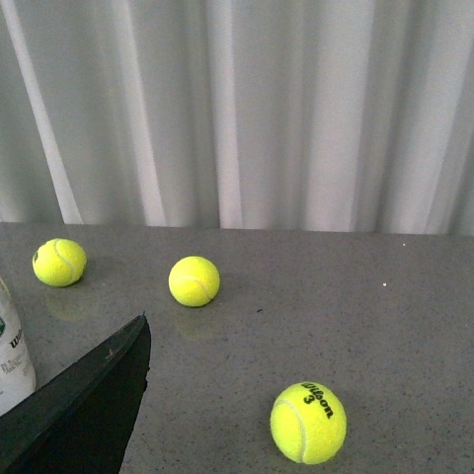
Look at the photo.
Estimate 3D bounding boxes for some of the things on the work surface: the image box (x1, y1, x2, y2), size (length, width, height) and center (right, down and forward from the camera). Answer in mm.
yellow tennis ball: [271, 382, 347, 464], [58, 51, 69], [61, 171, 332] mm

